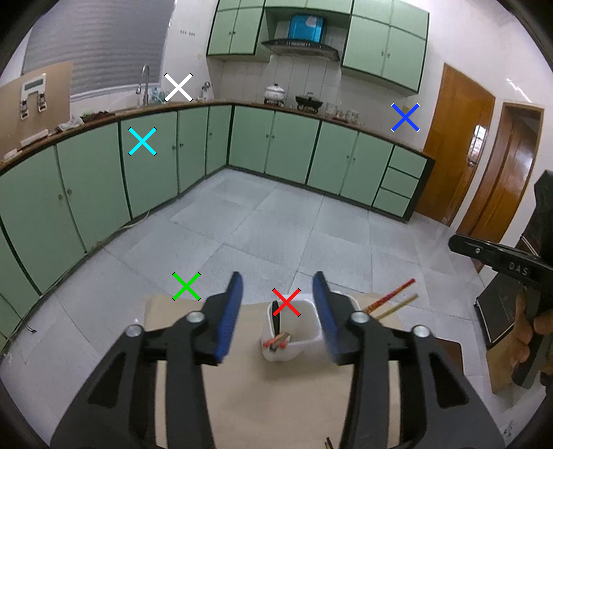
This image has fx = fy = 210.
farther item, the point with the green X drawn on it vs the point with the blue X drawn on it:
the point with the blue X drawn on it
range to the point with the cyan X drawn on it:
1087 mm
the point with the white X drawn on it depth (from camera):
1690 mm
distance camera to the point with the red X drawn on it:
307 mm
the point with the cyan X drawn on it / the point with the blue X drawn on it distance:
2582 mm
